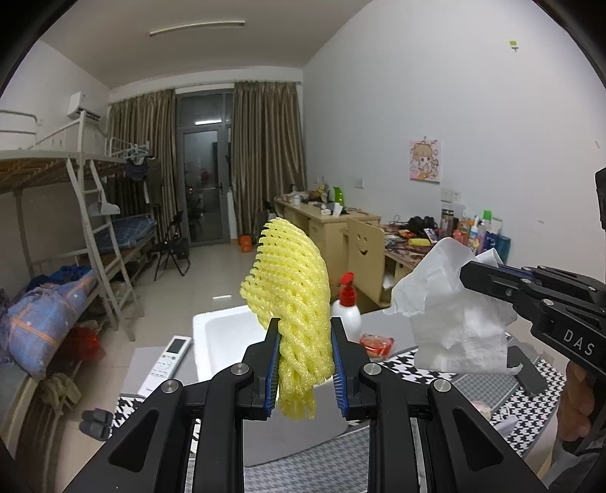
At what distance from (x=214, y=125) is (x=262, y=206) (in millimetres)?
1635

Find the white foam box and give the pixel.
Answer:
[212, 341]

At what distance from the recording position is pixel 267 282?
0.13 metres

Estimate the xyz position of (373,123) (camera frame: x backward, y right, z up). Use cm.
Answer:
(-180.2, 63.3, 129.2)

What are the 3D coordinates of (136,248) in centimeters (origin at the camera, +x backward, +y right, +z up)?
(-227.2, -203.2, 18.9)

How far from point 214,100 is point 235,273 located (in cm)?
287.6

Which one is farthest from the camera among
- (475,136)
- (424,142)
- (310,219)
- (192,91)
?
(192,91)

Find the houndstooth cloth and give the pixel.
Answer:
(530, 402)

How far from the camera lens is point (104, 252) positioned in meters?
2.01

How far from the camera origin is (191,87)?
261.1cm

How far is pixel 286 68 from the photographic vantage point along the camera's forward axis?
2926mm

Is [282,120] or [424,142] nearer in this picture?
[424,142]

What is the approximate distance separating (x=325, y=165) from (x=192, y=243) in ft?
8.19

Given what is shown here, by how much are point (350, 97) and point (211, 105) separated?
2.35m

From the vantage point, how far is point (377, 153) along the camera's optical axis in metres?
1.86

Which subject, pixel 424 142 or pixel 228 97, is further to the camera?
pixel 228 97

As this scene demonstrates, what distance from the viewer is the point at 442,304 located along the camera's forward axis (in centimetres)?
13.3

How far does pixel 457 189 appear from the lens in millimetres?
1168

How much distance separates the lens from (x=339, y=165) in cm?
256.5

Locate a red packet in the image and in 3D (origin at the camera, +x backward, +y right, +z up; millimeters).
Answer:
[377,345], at (-445, 149, -168)

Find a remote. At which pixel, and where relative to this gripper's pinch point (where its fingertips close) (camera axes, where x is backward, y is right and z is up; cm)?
(171, 357), offset (-26.8, -27.7, -15.8)
